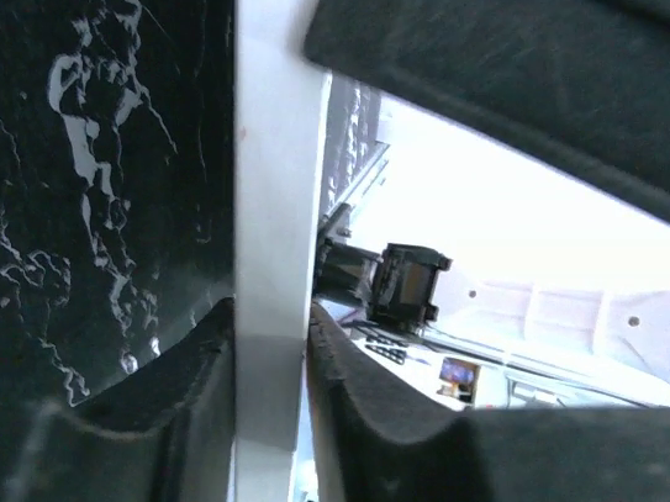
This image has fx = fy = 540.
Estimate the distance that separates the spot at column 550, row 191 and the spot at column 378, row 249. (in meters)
0.264 m.
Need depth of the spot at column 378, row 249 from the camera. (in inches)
34.2 in.
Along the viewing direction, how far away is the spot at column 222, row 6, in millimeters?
272 mm.
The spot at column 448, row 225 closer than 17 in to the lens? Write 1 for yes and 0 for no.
0
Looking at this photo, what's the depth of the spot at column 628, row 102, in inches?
3.0 in.
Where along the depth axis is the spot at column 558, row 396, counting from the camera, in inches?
30.3 in.
